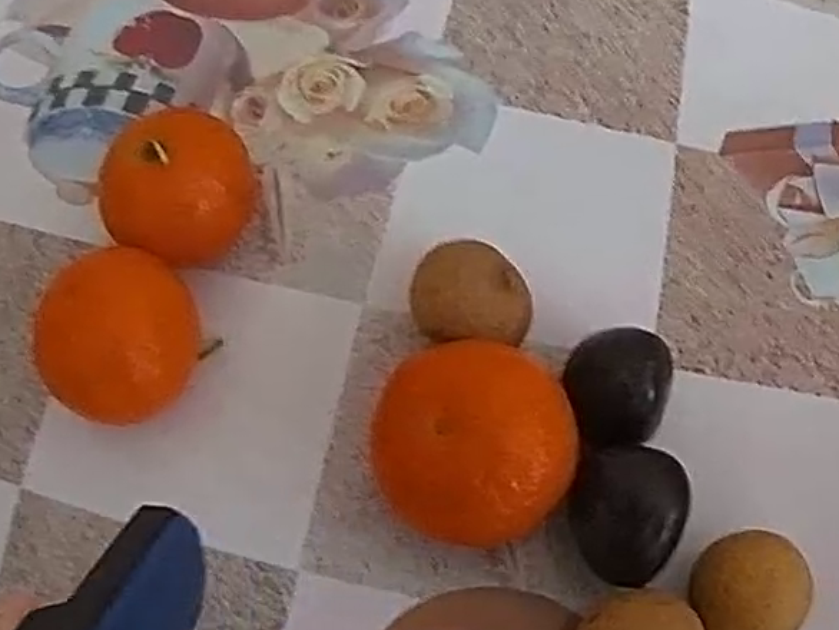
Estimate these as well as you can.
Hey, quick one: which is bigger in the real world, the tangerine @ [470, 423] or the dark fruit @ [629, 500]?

the tangerine

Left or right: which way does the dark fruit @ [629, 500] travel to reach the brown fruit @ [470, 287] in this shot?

left

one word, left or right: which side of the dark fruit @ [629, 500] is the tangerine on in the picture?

left

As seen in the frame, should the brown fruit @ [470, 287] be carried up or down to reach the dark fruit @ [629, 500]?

down

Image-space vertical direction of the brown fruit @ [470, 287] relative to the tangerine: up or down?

up

